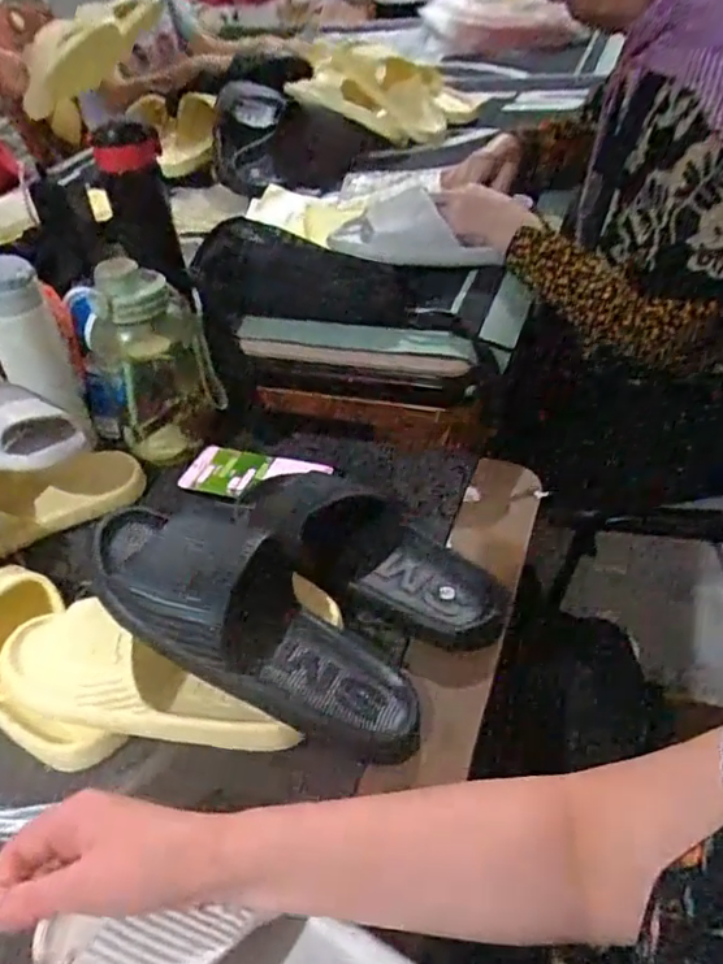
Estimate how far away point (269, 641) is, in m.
0.530
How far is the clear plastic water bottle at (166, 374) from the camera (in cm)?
81.3
